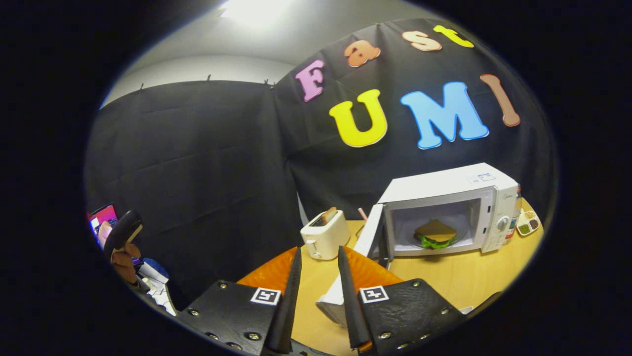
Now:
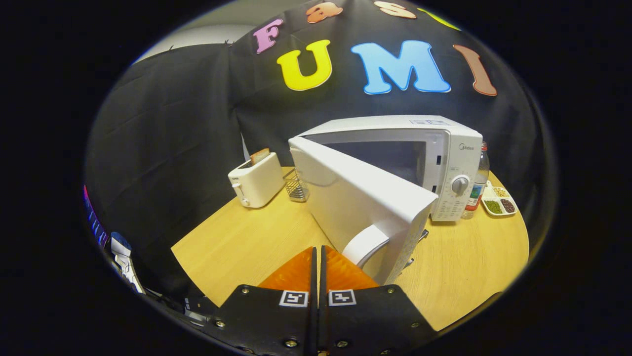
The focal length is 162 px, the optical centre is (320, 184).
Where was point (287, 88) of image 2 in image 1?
[344, 144]
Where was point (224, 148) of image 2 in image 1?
[281, 200]
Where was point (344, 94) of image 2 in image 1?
[399, 149]
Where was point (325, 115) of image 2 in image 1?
[382, 171]
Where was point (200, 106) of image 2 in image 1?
[254, 155]
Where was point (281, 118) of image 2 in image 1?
[339, 173]
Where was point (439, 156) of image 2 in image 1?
[489, 206]
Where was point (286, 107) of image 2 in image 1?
[343, 162]
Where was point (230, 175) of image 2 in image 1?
[302, 232]
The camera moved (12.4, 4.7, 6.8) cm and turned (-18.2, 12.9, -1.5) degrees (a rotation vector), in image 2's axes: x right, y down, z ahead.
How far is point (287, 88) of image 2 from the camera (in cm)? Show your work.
Match in image 1: (344, 144)
Lens distortion: too large to triangulate
Estimated depth ≈ 68.3 cm
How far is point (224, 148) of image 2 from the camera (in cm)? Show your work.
Match in image 1: (281, 200)
Lens distortion: too large to triangulate
Estimated depth ≈ 90.0 cm
